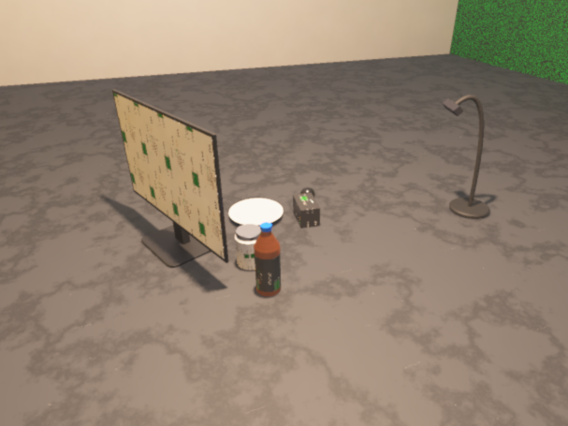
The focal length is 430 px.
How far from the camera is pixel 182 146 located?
3.671 ft

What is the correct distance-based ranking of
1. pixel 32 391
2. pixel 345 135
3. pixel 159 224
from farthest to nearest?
pixel 345 135 > pixel 159 224 > pixel 32 391

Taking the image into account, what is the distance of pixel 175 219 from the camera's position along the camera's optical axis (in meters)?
1.334

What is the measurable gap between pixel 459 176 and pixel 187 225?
1195mm

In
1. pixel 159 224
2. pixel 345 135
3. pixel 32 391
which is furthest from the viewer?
pixel 345 135

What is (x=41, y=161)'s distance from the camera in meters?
2.036

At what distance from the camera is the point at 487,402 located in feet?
2.869

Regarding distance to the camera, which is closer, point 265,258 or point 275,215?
point 265,258

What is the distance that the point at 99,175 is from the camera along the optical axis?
1886mm

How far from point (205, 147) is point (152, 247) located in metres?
0.494

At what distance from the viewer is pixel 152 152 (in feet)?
4.238

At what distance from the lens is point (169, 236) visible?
1426 millimetres

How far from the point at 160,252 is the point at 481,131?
1121 millimetres

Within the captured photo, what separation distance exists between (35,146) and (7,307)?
52.52 inches

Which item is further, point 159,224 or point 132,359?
point 159,224

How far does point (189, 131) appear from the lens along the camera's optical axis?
1063 mm

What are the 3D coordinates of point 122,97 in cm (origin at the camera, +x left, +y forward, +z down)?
(50.3, 132.6, -35.7)

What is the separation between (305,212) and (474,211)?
61.9cm

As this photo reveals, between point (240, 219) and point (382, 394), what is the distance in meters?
0.809

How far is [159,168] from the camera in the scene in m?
1.292

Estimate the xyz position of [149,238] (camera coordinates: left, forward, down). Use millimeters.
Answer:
(448, 1418, 84)

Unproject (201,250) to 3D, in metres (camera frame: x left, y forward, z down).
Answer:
(0.261, 1.352, 0.119)
